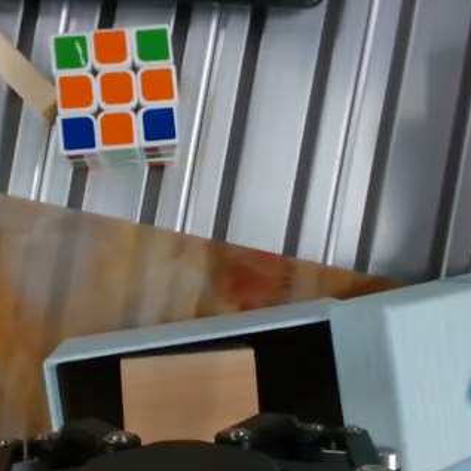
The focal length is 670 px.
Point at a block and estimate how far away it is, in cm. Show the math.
Location: (187, 391)
Endpoints: (123, 403), (256, 391)
Apparent size = sqrt((256 - 123)**2 + (403 - 391)**2) = 134 px
True size ~ 5.9 cm
Depth = focal length * true size / apparent size = 670 * 5.9 / 134 = 29.5 cm
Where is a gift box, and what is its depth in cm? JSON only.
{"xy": [468, 349], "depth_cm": 28.6}
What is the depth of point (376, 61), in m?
0.366
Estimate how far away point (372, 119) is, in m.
0.366
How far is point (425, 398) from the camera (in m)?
0.272
